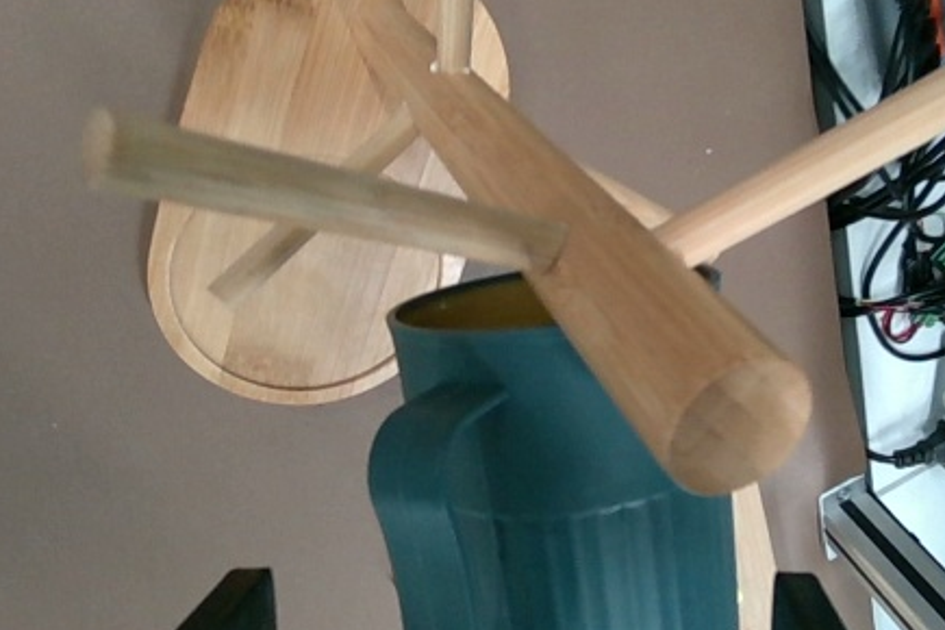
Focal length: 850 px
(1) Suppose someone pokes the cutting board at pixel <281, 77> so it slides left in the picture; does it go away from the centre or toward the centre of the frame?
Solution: away from the centre
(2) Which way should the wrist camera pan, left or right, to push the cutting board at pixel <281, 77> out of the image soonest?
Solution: right
